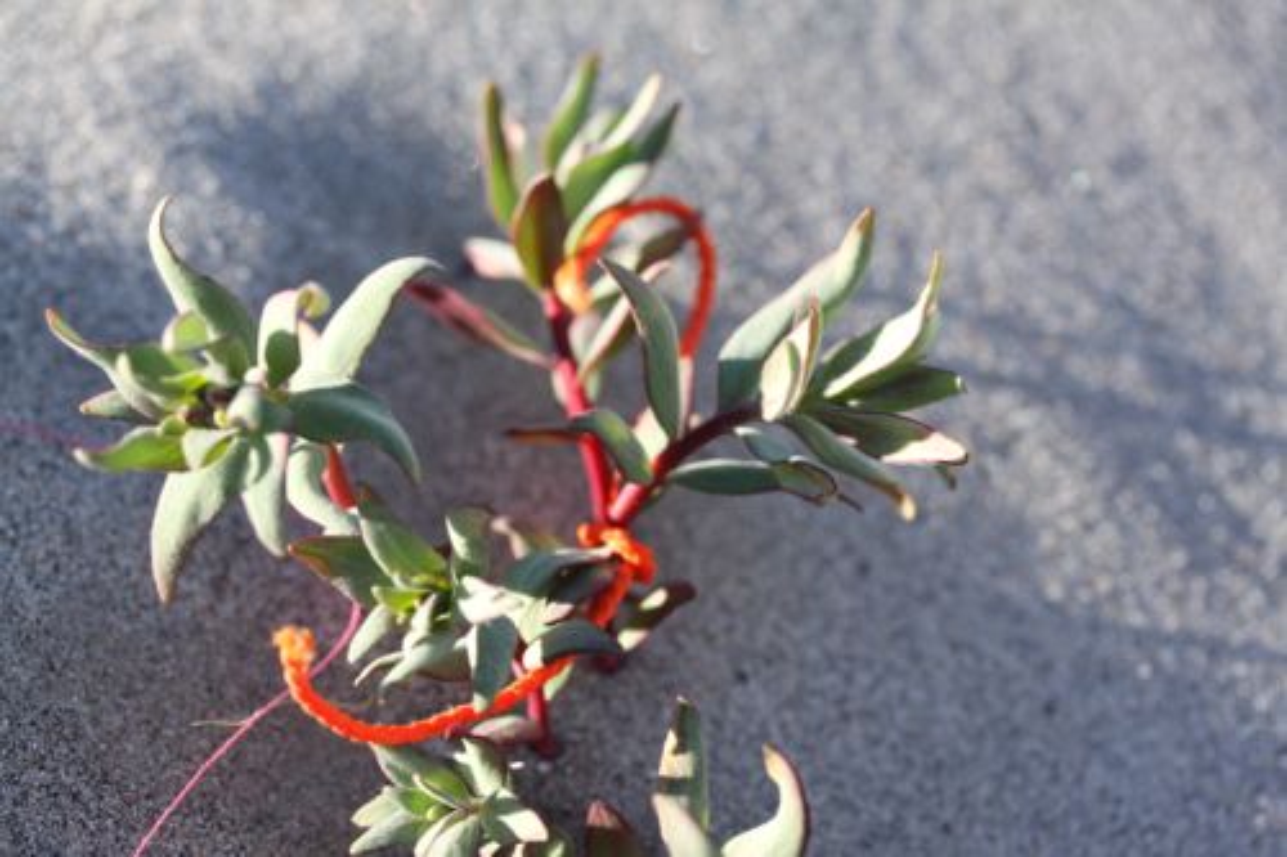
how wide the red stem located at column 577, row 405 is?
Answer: 0.4cm
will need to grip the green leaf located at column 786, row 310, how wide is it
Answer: 0.8cm
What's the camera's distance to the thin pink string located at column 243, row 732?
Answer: 38.5cm
